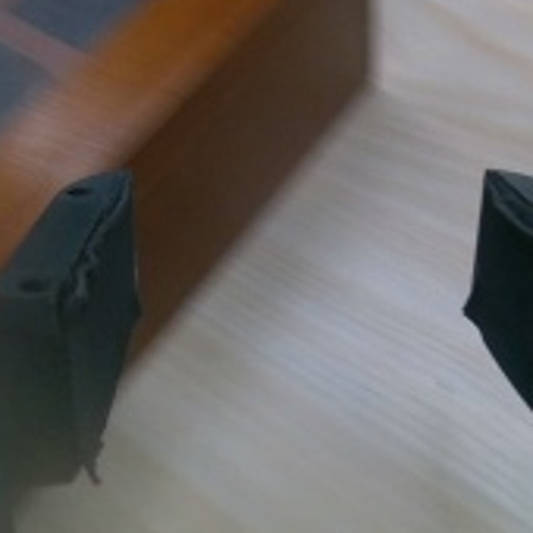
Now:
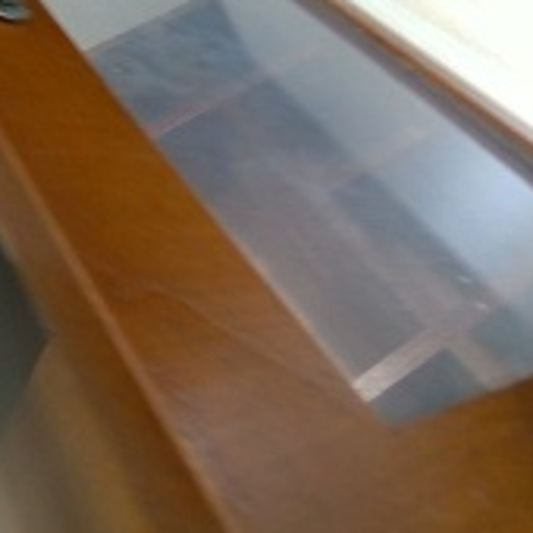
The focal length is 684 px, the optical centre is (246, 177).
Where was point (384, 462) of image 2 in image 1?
moved
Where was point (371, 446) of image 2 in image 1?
moved
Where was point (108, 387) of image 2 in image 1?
on the gripper
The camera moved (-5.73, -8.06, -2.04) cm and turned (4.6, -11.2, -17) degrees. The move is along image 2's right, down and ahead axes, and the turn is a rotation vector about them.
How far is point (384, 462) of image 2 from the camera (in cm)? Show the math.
Match in image 1: it moved, so can't triangulate
Depth ≈ 6.9 cm
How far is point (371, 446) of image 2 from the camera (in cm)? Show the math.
Match in image 1: it moved, so can't triangulate
Depth ≈ 7.0 cm
